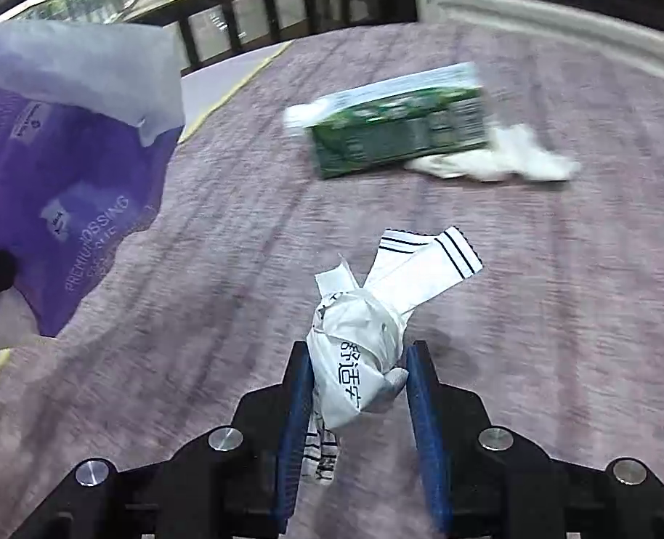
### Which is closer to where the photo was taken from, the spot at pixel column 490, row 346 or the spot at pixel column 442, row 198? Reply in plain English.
Looks like the spot at pixel column 490, row 346.

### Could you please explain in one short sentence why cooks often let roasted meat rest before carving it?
Resting helps the meat hold on to its juices when it is carved.

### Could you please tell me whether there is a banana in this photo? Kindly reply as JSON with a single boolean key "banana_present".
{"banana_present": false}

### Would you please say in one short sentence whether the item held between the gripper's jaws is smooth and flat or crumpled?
The item held between the jaws is crumpled.

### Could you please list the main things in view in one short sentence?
In view are a purple bag, a green carton, a white tissue-like wad, a white wrapper with black markings, and two black gripper jaws on a greyish fabric surface.

